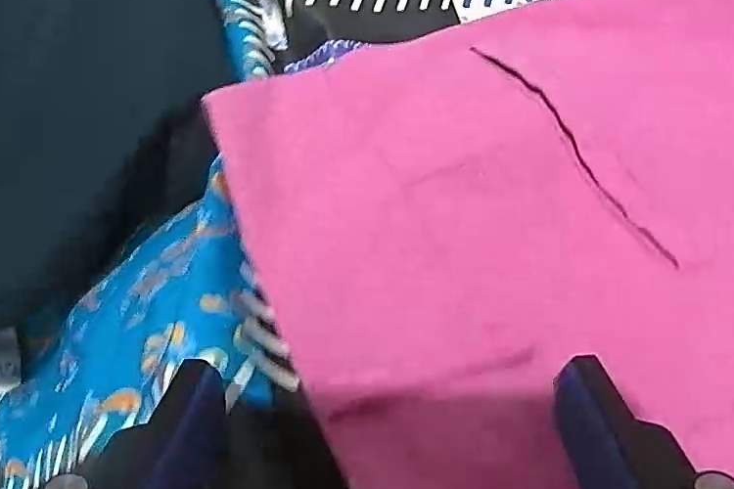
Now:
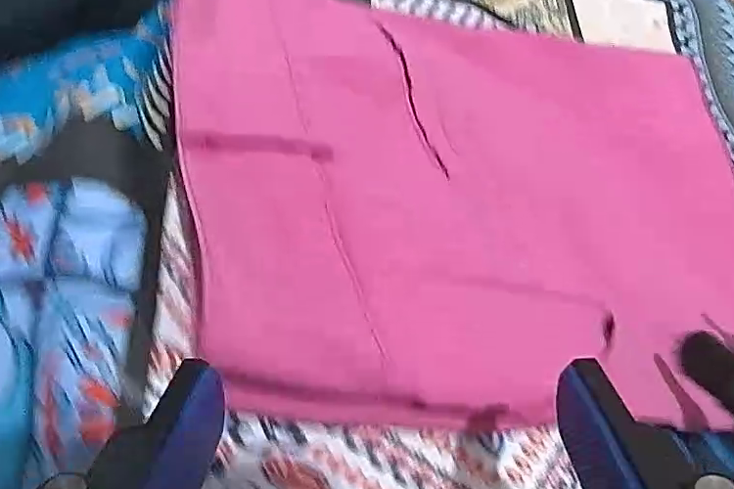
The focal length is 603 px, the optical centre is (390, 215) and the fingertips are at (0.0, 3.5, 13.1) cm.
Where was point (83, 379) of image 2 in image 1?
out of view
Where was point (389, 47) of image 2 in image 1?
[512, 82]
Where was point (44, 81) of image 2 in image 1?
[126, 324]
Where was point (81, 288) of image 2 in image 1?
out of view
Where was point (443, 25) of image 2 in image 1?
[555, 4]
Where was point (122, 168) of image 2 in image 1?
[276, 484]
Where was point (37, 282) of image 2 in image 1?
out of view
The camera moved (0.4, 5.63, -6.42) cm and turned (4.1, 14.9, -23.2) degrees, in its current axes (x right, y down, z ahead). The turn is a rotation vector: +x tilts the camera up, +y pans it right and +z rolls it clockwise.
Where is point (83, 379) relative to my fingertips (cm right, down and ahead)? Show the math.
Match in image 1: out of view, so can't triangulate
Depth ~ 12.4 cm
Right of the camera ~ -7.2 cm
Down from the camera ~ 3.8 cm
Offset = (right, down, depth) - fingertips = (-7.2, 3.8, 12.4) - (0.0, 3.5, 13.1) = (-7.2, 0.3, -0.7) cm
Would closing now pinch that exact spot? no
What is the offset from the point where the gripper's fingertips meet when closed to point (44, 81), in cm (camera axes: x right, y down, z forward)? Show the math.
Match in image 1: (126, 324)
Lens distortion: too large to triangulate
Depth ~ 21.0 cm
Right of the camera ~ -13.9 cm
Down from the camera ~ -5.4 cm
Offset = (right, down, depth) - fingertips = (-13.9, -5.4, 21.0) - (0.0, 3.5, 13.1) = (-13.9, -8.9, 7.9) cm
Would closing now pinch that exact spot? no
